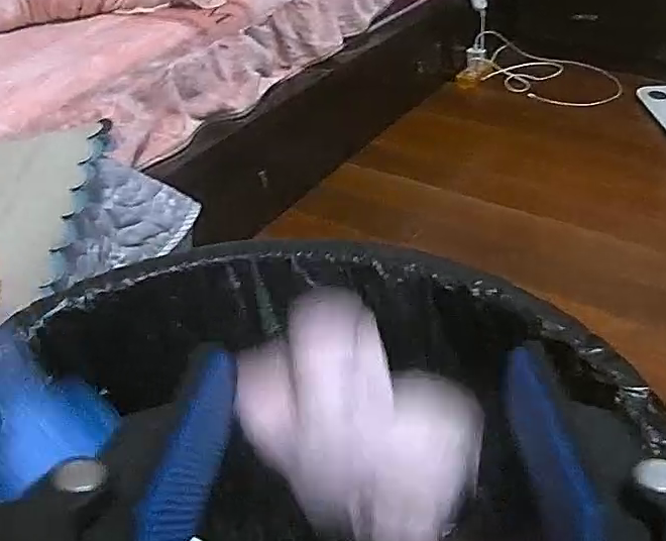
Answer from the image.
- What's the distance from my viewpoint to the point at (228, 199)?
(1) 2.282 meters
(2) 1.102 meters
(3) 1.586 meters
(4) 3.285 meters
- 2
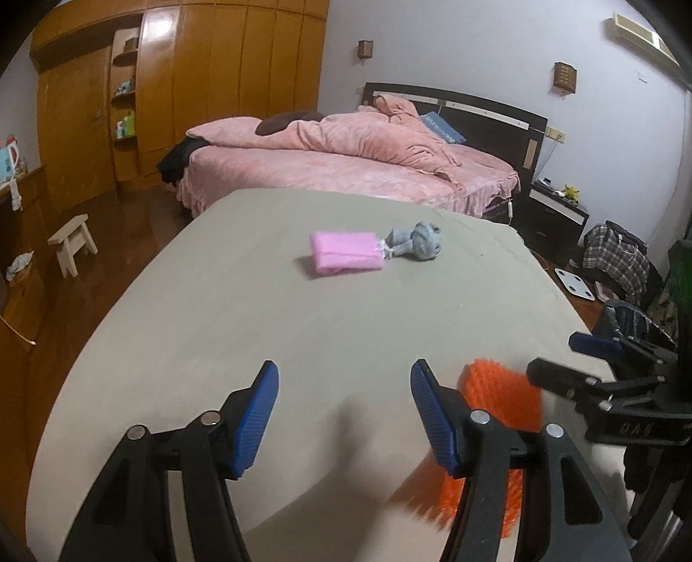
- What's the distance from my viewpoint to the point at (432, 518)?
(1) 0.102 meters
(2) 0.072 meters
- 1
